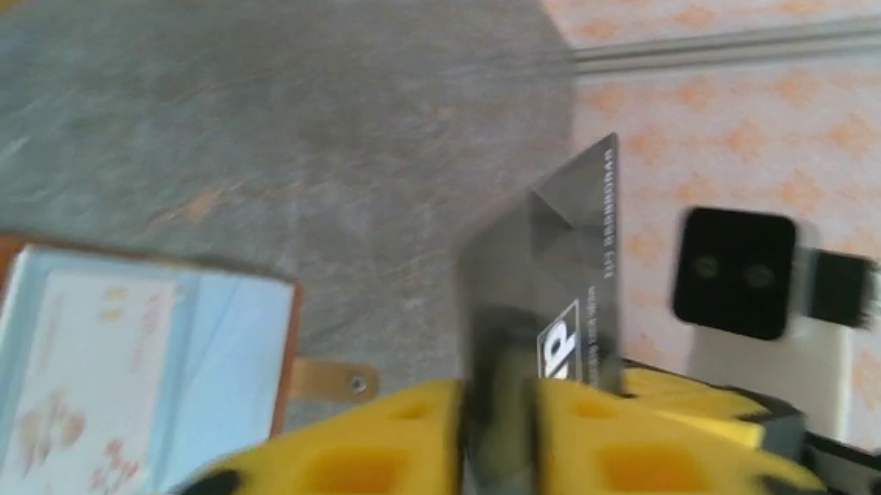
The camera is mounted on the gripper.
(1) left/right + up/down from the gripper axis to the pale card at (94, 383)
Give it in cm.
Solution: 15 centimetres left, then 10 centimetres down.
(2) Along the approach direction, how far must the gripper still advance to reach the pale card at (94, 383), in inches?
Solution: 4 inches.
